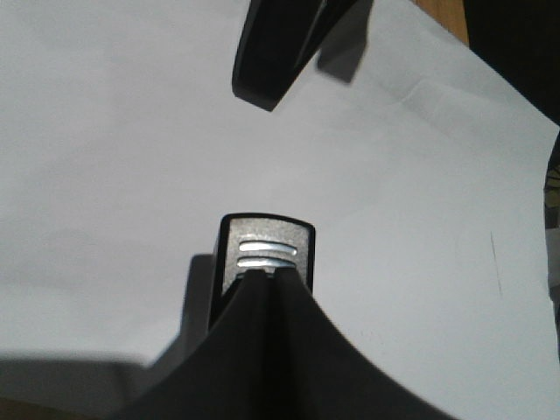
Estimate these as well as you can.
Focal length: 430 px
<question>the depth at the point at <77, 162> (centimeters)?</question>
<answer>19.1 cm.</answer>
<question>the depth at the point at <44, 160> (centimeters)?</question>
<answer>18.8 cm.</answer>
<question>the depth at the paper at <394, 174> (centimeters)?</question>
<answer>23.7 cm.</answer>
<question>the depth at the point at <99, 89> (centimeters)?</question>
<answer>21.0 cm.</answer>
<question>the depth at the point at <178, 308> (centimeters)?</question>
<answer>17.5 cm.</answer>
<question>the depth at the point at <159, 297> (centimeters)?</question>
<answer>17.4 cm.</answer>
